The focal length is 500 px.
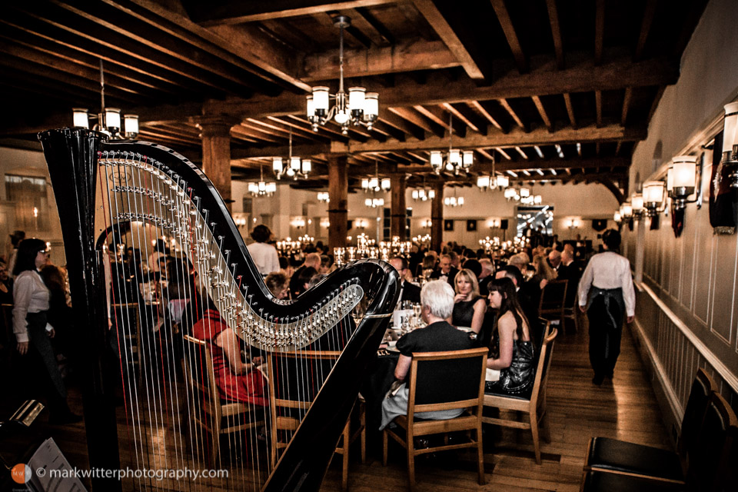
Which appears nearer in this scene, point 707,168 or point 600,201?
point 707,168

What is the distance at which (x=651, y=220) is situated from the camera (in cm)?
657

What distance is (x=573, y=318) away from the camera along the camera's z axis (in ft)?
25.1

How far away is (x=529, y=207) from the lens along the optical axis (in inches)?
813

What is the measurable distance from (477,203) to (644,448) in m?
19.1

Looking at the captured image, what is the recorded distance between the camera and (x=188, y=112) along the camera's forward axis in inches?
251

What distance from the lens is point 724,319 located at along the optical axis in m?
2.70

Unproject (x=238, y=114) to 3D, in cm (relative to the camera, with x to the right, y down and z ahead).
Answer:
(-161, -163, 621)

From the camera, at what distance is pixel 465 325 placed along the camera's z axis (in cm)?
460

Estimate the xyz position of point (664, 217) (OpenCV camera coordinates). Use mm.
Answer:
(3245, -308, 5531)

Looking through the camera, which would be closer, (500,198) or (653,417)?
(653,417)

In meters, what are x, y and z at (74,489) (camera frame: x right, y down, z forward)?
(-0.73, 0.61, 1.25)

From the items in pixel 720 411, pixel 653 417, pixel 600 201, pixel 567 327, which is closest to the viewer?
pixel 720 411

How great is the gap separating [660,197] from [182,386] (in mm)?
4649

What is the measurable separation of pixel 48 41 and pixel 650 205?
221 inches

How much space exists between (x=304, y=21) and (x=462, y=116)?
3.66 meters

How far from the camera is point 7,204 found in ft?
31.5

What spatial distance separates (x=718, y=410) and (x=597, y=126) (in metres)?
6.85

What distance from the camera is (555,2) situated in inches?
134

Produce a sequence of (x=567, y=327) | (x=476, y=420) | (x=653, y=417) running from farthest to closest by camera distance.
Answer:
(x=567, y=327)
(x=653, y=417)
(x=476, y=420)

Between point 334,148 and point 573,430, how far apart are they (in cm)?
730

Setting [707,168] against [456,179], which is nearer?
[707,168]

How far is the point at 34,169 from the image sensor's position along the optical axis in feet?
33.4
